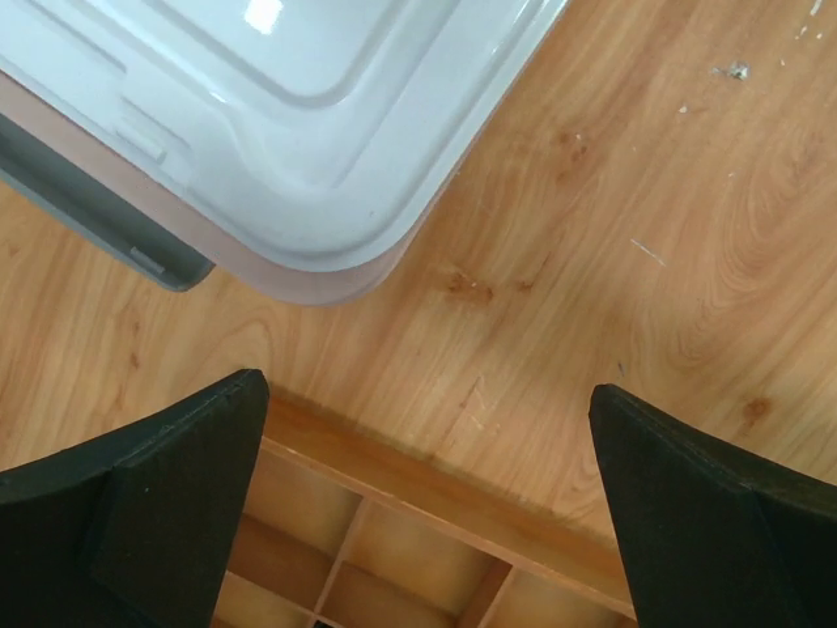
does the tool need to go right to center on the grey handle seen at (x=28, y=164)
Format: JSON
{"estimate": false}
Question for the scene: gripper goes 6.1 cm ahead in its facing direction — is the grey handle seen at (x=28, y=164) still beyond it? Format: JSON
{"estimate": true}
